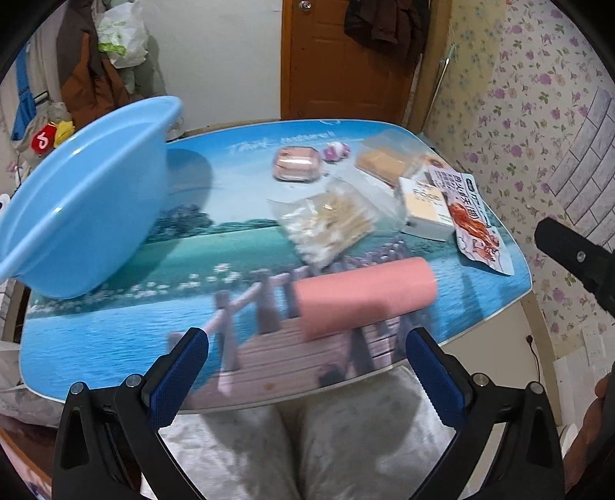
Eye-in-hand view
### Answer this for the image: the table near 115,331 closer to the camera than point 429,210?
Yep.

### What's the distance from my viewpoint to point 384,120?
About 1475 mm.

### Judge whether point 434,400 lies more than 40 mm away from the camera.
Yep.

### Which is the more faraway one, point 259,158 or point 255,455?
Point 259,158.

